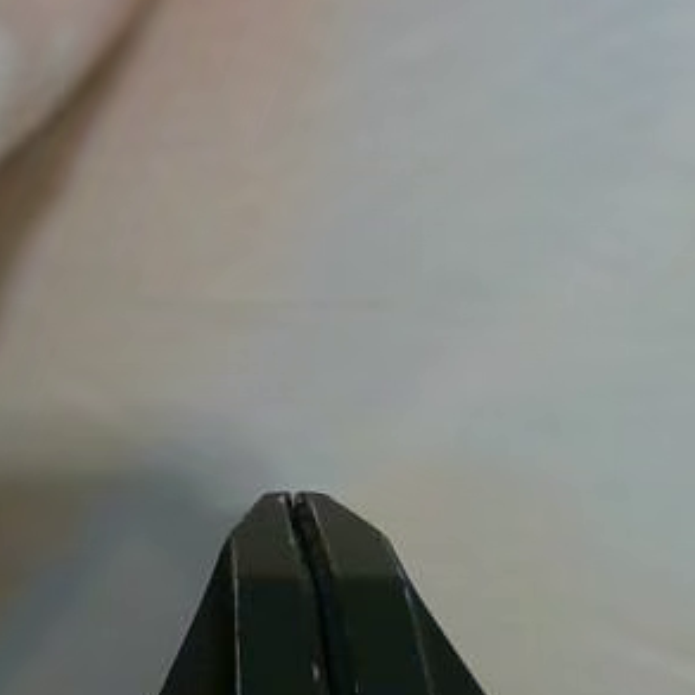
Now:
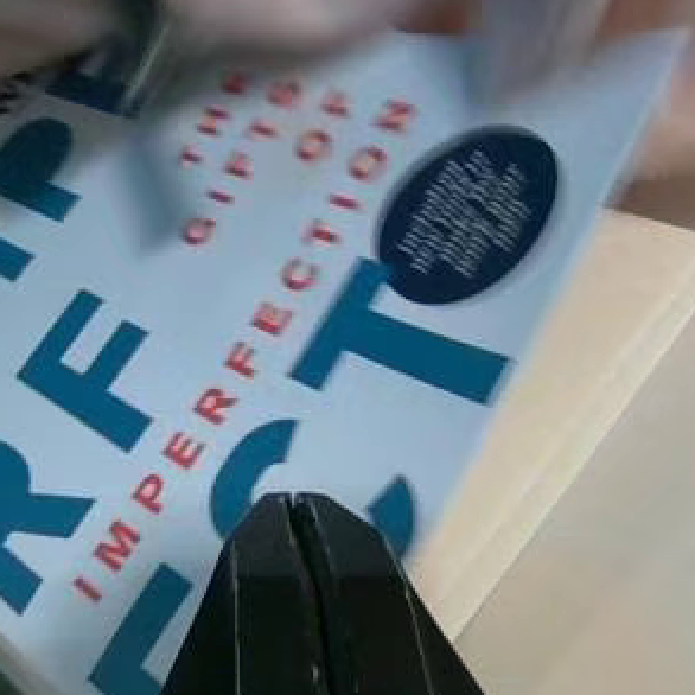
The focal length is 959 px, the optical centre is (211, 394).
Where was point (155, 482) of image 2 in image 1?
out of view
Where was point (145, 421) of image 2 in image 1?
out of view
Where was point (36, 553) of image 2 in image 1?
out of view
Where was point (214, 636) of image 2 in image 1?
on the gripper
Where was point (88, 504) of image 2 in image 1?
out of view
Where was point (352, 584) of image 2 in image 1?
on the gripper
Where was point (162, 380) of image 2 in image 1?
out of view
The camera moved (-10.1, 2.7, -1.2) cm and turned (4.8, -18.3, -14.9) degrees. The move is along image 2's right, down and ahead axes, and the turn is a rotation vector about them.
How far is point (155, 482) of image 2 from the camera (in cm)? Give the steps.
In image 1: out of view, so can't triangulate
Depth ≈ 16.1 cm
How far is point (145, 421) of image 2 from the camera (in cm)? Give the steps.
In image 1: out of view, so can't triangulate
Depth ≈ 16.9 cm
